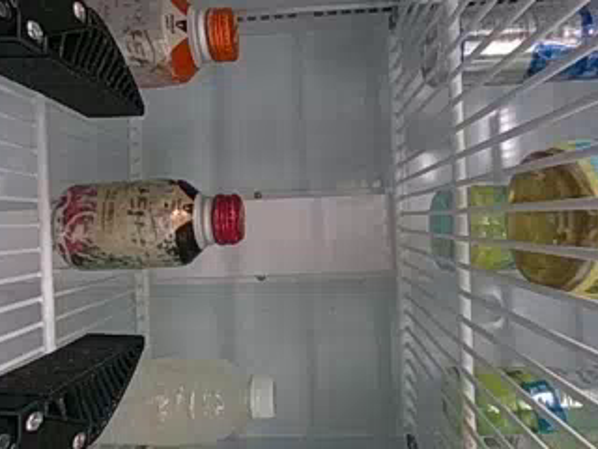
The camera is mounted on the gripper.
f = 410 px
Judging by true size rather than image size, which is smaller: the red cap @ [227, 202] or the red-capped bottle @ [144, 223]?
The red cap.
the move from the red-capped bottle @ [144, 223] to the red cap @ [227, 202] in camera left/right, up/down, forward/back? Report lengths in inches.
Right by 2.1 inches / up by 0.6 inches / forward by 0.6 inches.
